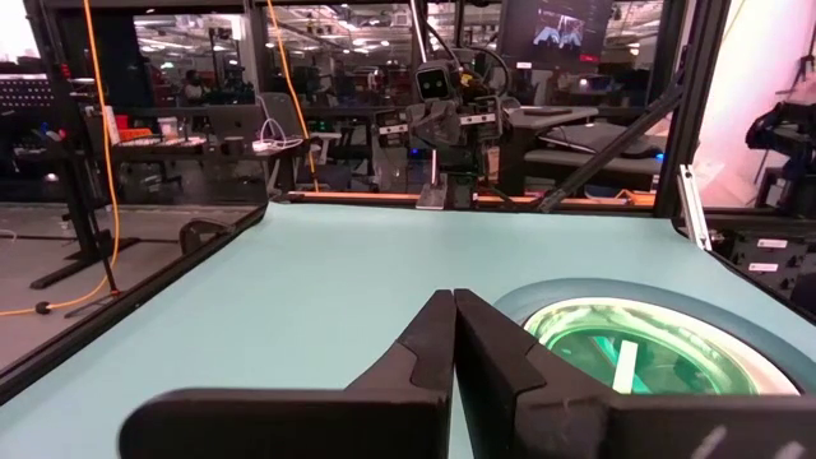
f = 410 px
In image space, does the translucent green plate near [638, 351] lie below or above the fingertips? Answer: below
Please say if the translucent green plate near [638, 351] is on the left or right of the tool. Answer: right
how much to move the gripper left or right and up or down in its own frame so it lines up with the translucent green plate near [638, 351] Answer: 18 cm right and 16 cm down
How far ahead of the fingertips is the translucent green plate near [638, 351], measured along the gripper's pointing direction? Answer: ~20 cm
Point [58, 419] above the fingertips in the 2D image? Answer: no
